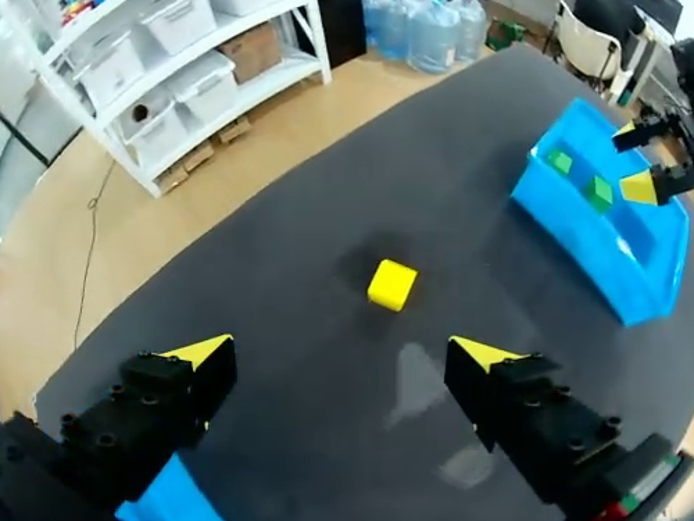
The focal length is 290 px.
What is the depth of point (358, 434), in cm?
20.7
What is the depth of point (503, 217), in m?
0.275
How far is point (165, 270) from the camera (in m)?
0.293
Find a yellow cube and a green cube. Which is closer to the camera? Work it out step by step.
Yellow cube: at (392, 282), depth ≈ 23.2 cm
Green cube: at (558, 159), depth ≈ 25.7 cm
Depths: 23.2 < 25.7
Closer to the camera: yellow cube
